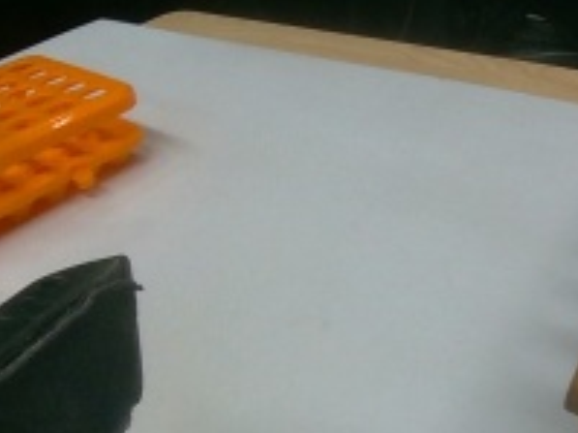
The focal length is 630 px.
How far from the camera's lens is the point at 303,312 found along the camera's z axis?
282mm

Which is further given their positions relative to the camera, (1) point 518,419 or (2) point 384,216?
(2) point 384,216

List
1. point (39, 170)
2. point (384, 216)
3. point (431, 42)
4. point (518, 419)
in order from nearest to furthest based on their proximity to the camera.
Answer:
point (518, 419) < point (384, 216) < point (39, 170) < point (431, 42)

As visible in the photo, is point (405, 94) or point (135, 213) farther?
point (405, 94)

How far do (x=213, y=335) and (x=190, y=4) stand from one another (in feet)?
4.722

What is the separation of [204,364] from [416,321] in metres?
0.091

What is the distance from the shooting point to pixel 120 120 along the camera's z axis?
40.9cm

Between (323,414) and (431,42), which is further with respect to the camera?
(431,42)

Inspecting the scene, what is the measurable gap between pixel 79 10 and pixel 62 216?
1.030 metres

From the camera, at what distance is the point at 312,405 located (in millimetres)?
239

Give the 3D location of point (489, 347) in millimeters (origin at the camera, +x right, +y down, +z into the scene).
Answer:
(81, 53, 245)

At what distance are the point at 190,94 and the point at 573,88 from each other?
0.292 metres

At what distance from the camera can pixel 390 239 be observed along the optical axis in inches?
12.33

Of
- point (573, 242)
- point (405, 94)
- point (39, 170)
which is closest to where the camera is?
point (573, 242)

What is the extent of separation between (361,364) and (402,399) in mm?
24

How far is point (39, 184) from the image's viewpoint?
0.376 metres

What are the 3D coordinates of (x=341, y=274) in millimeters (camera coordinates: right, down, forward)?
(26, 28, 299)

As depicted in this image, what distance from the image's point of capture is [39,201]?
397mm

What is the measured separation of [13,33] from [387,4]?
85.2 centimetres

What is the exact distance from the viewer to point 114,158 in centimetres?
40.4

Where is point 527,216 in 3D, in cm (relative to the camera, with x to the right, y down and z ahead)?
(12.2, 0.0, 31.0)

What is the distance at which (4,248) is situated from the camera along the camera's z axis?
36.3 cm

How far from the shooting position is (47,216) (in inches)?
15.11
